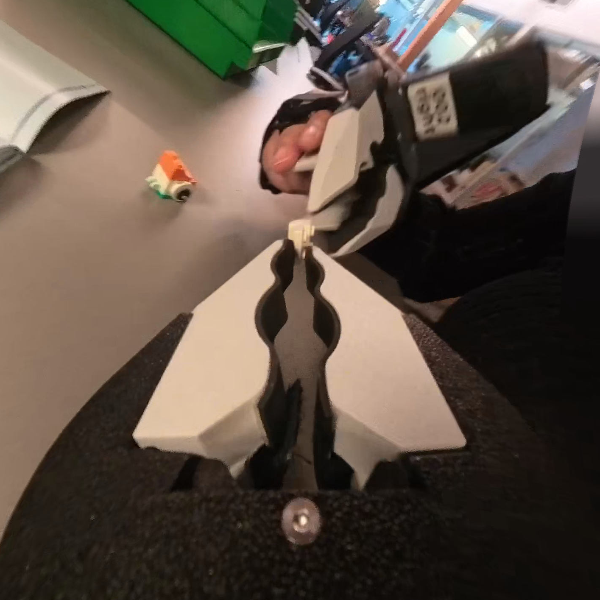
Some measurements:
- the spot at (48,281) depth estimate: 15.0 centimeters
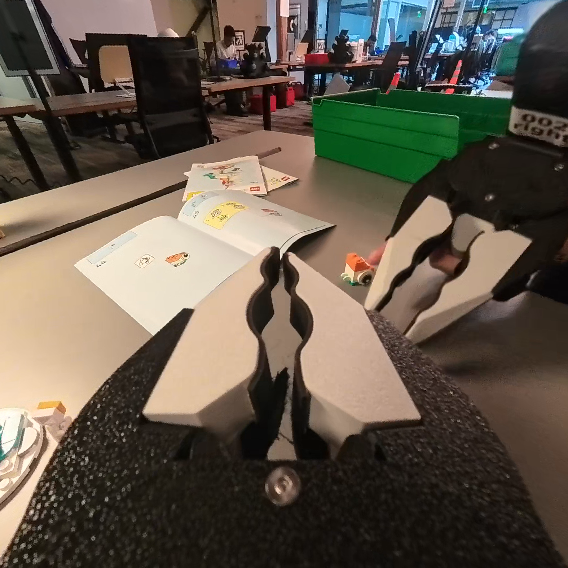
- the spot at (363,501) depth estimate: 4.8 centimeters
